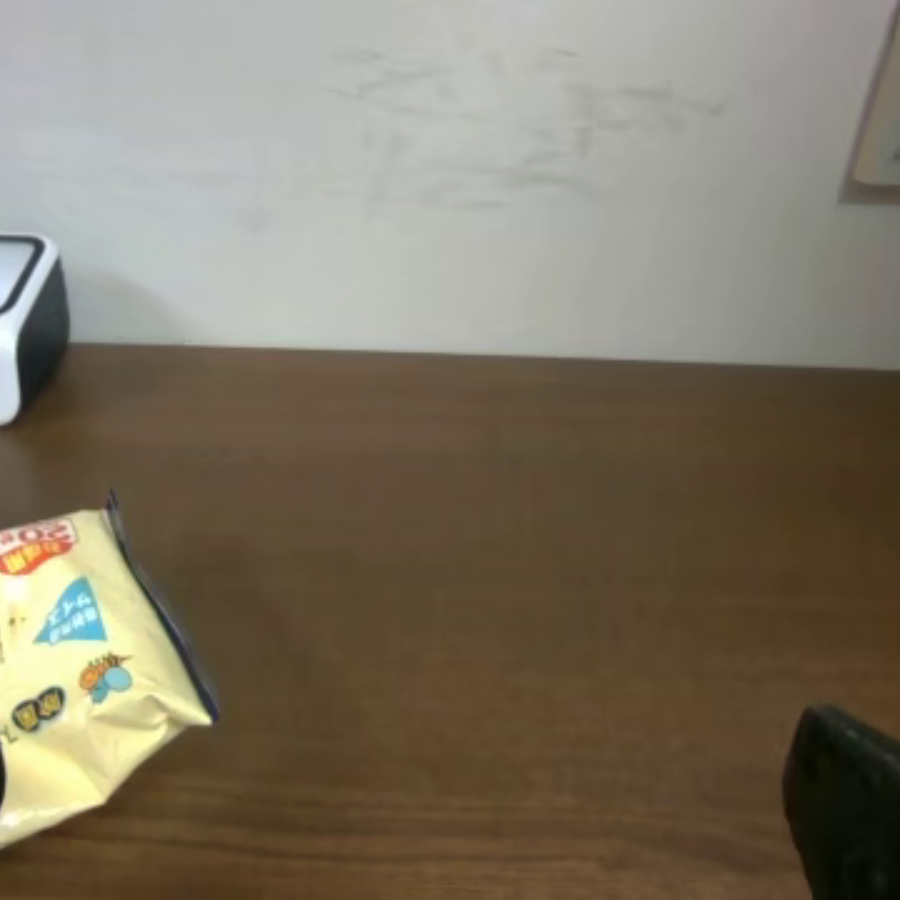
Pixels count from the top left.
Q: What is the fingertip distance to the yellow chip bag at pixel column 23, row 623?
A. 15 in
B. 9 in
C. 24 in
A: B.
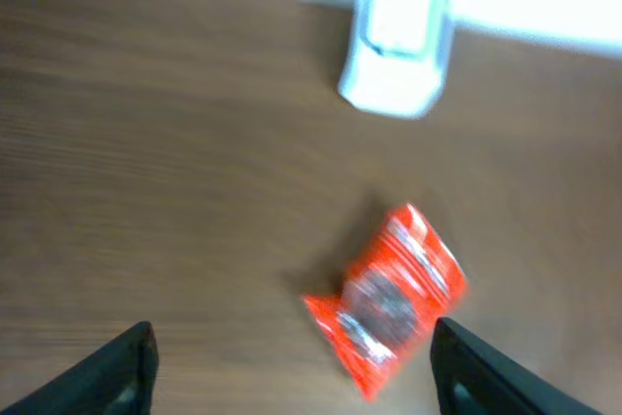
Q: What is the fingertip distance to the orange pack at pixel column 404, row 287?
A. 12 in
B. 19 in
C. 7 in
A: A.
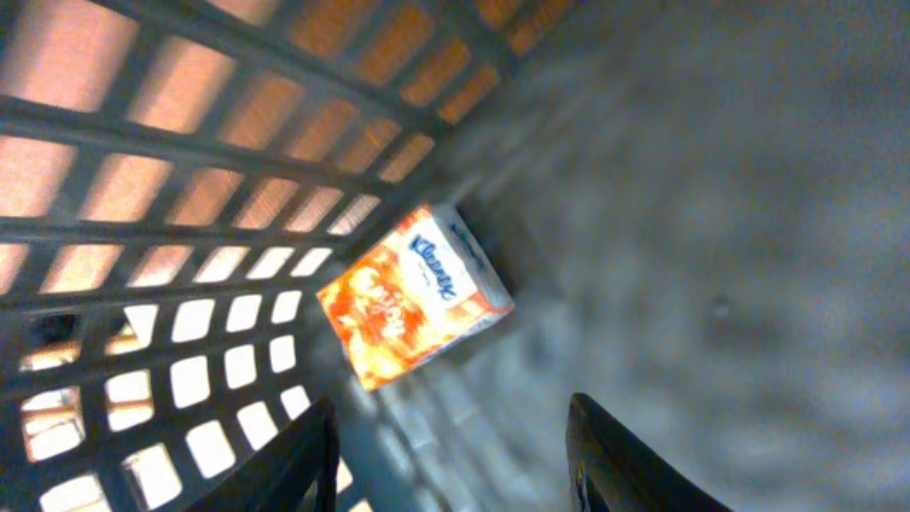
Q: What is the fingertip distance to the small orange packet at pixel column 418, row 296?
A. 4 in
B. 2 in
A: A.
